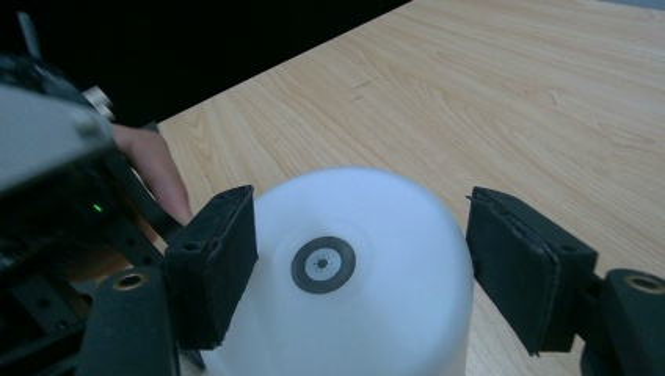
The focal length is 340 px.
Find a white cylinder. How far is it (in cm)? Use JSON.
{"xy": [353, 307], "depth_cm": 7.7}
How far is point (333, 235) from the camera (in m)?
0.090
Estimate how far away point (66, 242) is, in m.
0.127
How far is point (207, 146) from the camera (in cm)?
38.9
